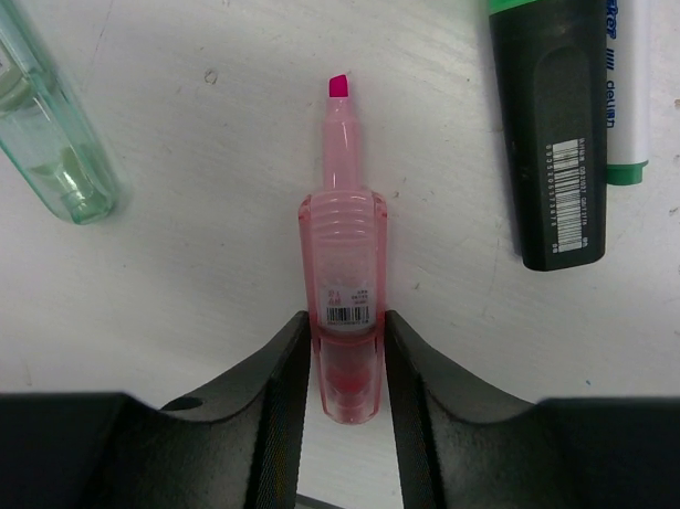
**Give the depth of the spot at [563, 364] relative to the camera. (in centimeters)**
approximately 15.1 cm

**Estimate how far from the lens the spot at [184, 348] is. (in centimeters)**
approximately 16.2 cm

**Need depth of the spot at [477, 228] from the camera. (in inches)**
approximately 5.4 in

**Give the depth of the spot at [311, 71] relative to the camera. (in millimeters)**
approximately 126 mm

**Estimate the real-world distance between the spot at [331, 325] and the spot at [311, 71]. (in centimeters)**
approximately 7.5 cm

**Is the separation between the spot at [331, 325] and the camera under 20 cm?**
yep

